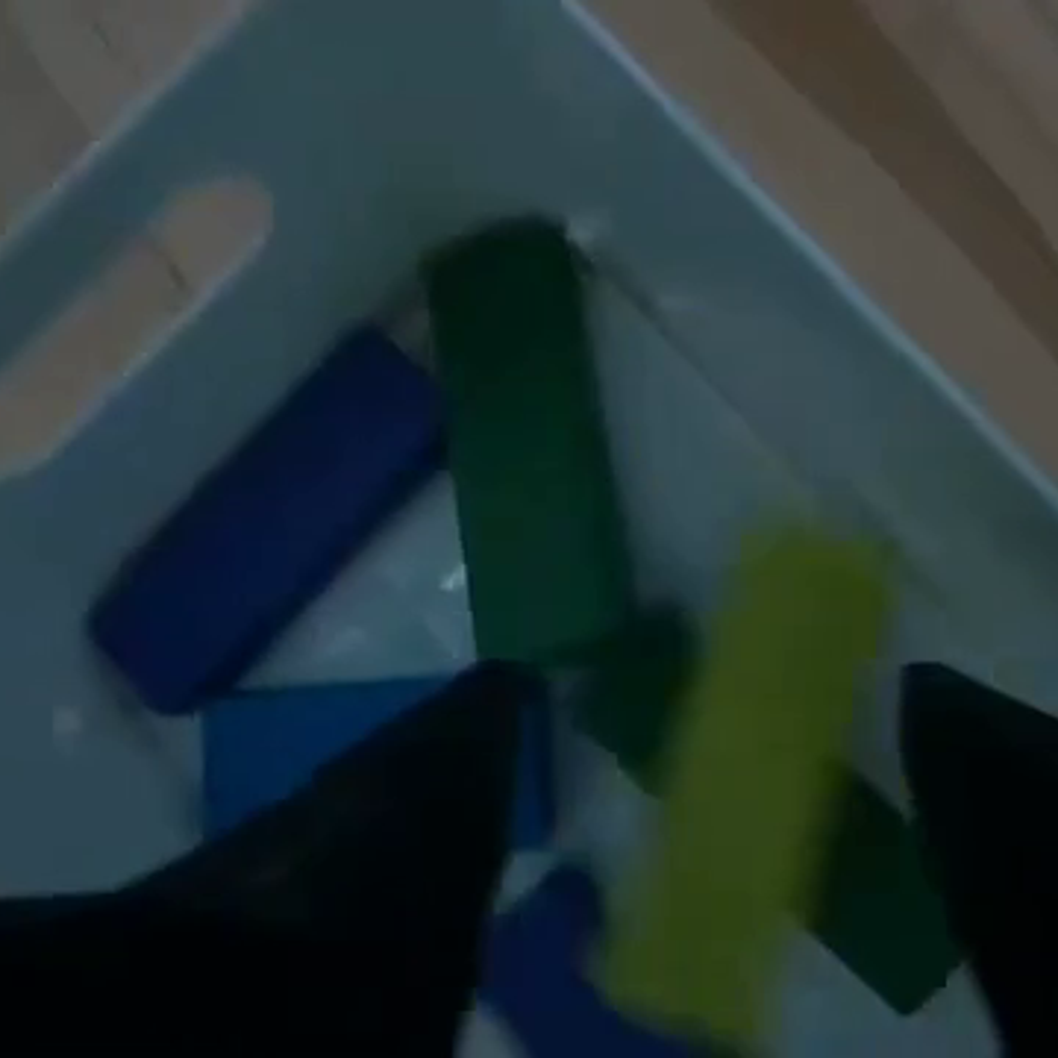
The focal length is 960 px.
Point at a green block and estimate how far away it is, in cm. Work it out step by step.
Location: (530, 456)
Edges: (497, 223), (560, 650)
Size in the image = √((560 − 497)² + (650 − 223)²) = 432 px
Actual size ≈ 7.3 cm
Distance = focal length × actual size / size in the image = 960 × 7.3 / 432 = 16.2 cm
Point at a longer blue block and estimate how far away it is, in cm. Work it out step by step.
Location: (248, 553)
Edges: (127, 675), (422, 372)
Size in the image = √((422 − 127)² + (675 − 372)²) = 423 px
Actual size ≈ 7.6 cm
Distance = focal length × actual size / size in the image = 960 × 7.6 / 423 = 17.2 cm
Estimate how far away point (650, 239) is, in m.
0.15
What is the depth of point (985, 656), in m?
0.17
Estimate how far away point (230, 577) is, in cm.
17.0
